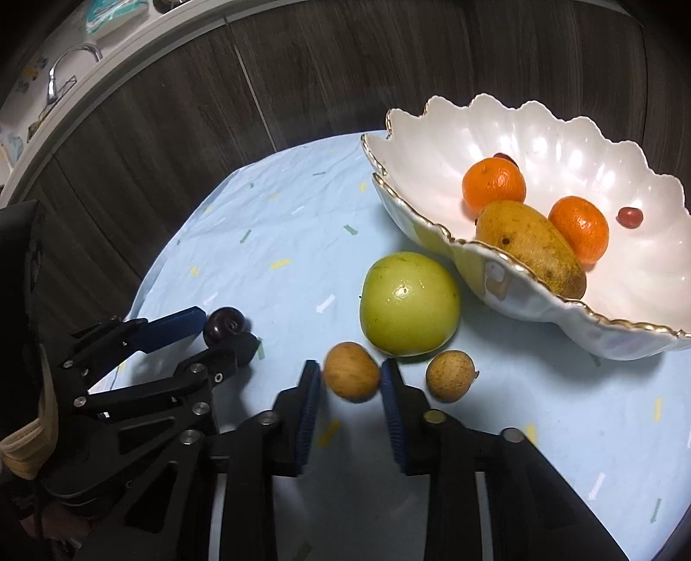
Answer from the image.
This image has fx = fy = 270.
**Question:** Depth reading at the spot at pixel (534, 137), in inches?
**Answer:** 7.5 in

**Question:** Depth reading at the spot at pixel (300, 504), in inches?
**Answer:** 3.6 in

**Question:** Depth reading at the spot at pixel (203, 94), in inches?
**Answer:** 11.3 in

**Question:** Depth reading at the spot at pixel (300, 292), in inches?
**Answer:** 6.8 in

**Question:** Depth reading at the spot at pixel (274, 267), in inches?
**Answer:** 7.6 in

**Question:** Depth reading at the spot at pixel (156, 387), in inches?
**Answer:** 3.3 in

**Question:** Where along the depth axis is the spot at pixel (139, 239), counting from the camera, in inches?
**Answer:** 16.3 in

